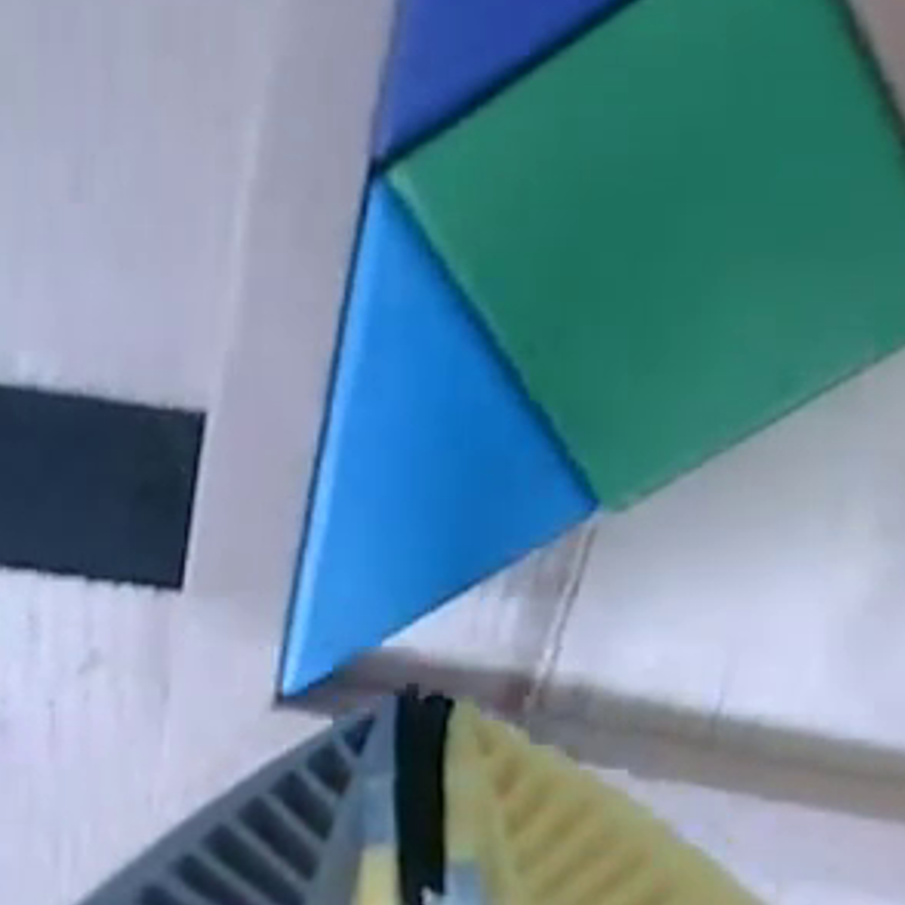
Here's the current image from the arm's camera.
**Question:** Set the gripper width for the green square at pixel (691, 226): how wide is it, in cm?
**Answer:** I'd put it at 3.5 centimetres.

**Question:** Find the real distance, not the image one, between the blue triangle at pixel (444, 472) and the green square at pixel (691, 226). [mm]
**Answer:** Best guess: 30 millimetres.

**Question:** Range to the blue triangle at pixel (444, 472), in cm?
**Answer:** Somewhere near 12.2 centimetres.

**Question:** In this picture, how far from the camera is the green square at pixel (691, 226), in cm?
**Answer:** It's about 11.2 centimetres away.

